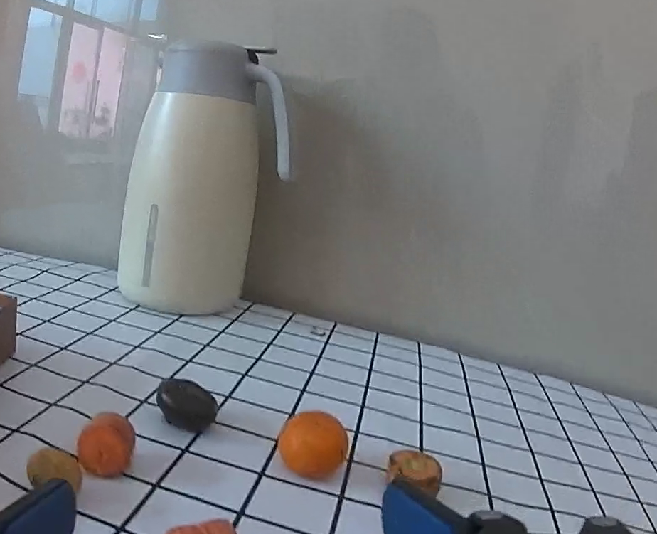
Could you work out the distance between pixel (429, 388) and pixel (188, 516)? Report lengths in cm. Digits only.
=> 27.6
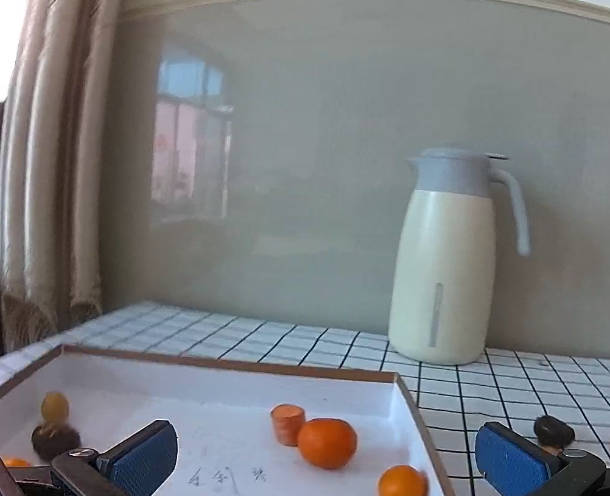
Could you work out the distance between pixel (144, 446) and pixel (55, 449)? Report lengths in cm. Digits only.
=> 22.6
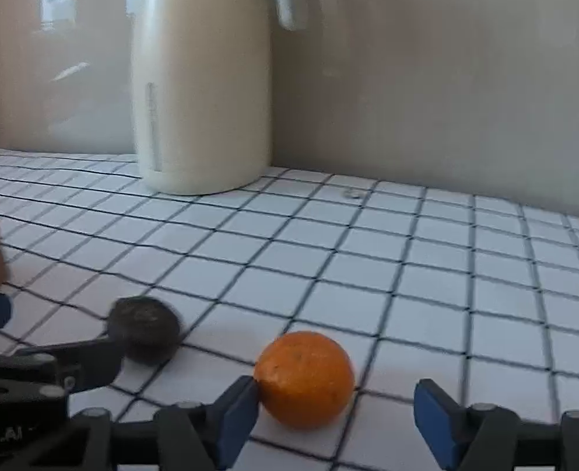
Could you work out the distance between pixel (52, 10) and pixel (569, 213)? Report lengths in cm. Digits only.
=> 71.4
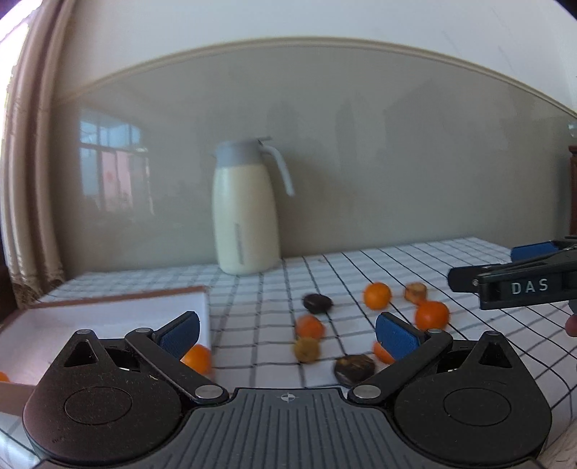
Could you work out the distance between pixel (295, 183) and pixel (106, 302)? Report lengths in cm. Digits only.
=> 46.9
